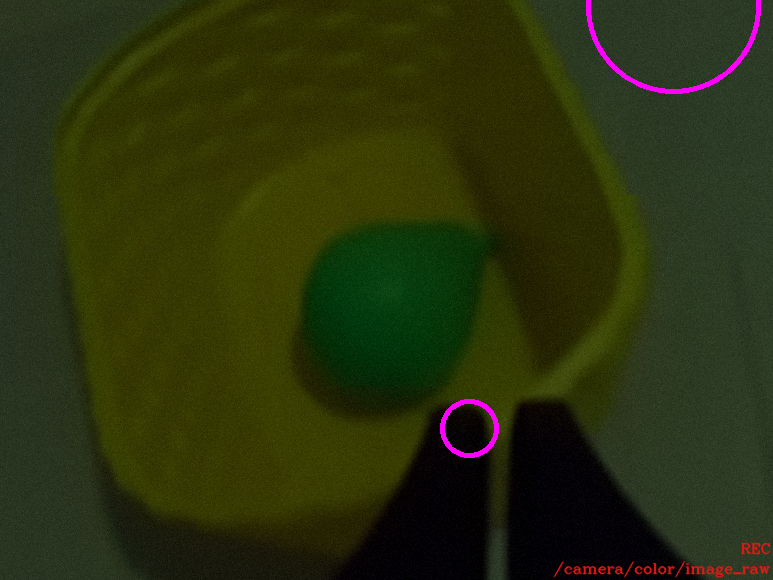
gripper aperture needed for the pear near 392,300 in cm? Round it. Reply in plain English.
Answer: It's about 7 cm across.
